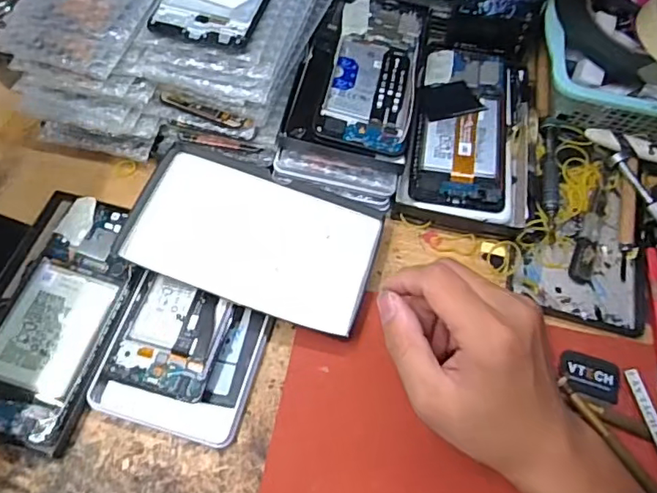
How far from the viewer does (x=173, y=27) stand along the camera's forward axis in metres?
0.354

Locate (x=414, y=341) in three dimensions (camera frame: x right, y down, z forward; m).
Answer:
(0.049, 0.052, 0.316)

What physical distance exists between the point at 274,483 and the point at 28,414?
16.2 cm

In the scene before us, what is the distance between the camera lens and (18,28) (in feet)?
1.200

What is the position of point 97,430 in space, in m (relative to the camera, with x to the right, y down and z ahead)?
(-0.152, 0.118, 0.380)

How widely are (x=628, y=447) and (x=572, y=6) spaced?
33.6 cm

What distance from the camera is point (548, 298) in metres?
0.414

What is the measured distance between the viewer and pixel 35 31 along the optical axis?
14.40 inches

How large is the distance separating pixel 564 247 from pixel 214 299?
0.271m

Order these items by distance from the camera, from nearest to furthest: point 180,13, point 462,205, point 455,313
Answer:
1. point 455,313
2. point 180,13
3. point 462,205

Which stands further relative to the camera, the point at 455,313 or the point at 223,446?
the point at 223,446

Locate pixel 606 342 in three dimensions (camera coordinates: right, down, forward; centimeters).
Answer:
(19.9, 6.6, 39.6)

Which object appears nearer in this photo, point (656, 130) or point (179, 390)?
point (179, 390)

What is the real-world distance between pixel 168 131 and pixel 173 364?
0.177 meters

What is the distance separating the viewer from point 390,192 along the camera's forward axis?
1.364 feet

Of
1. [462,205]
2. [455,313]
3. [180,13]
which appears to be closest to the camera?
[455,313]

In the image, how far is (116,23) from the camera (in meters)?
0.363

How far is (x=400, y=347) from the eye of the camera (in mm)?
318

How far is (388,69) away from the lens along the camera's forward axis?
436 millimetres

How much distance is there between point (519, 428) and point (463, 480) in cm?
8.2

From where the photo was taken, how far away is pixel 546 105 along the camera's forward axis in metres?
0.471

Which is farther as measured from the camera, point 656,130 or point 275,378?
point 656,130

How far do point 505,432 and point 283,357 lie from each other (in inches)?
6.33
